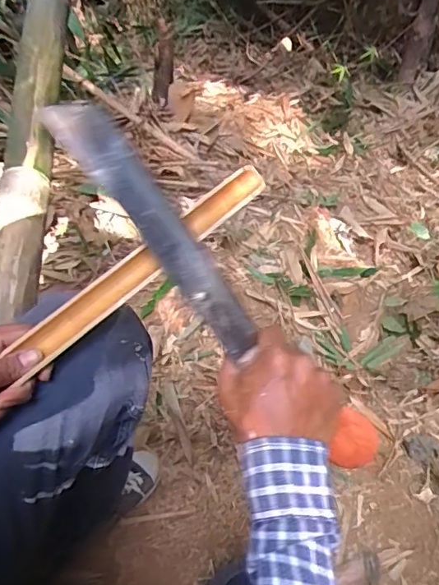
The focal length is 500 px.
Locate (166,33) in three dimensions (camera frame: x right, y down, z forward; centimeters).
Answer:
(-19.2, -95.8, 194.2)

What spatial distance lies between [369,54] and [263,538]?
7.250 feet

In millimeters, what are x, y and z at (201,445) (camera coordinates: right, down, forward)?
(-35, 310, 1001)

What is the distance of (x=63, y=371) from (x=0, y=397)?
0.05m

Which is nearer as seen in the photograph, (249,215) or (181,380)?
(181,380)

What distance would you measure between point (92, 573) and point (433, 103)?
2.67 m

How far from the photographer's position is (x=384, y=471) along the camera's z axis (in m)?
0.93

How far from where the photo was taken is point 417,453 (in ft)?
3.16

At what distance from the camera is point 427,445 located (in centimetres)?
97.1

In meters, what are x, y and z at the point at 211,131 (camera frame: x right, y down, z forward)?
(-0.030, -0.693, 2.232)

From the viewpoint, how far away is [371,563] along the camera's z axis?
0.82m

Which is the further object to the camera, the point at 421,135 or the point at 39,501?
the point at 421,135

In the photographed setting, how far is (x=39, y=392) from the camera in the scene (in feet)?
1.42

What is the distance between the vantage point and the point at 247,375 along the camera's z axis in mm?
404

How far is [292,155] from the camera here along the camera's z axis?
2596 mm

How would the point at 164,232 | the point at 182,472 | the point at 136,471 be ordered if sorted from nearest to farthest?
the point at 164,232, the point at 136,471, the point at 182,472

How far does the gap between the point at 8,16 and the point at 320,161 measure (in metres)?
1.41

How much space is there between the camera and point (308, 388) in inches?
15.36

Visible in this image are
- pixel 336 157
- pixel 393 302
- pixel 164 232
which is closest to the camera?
pixel 164 232

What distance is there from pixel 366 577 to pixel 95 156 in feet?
2.62

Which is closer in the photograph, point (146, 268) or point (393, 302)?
point (146, 268)

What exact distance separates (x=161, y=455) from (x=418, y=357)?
0.73 m

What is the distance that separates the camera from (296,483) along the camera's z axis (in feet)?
1.19
